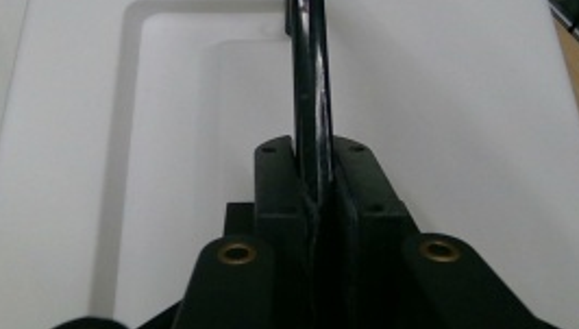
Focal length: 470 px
Need depth of pixel (536,120) from the camera. Roughly is fine.
149 mm
how far away is pixel (168,101) from the camera in this shot
Roughly is fine.
151 mm
Pixel (562,295) is how far from the camera? Roughly is fine.
117 mm
I'm trying to figure out if pixel (231,284) or pixel (122,25) is closer to the camera. Which?
pixel (231,284)
Pixel (501,103) is how far from the camera? Roughly is fine.
152 mm
Would you say pixel (397,133) sits under 90 mm away from the camera?
no
Judging from the image, how far is pixel (501,103) from pixel (397,133)? Roughly is fine.
37 mm
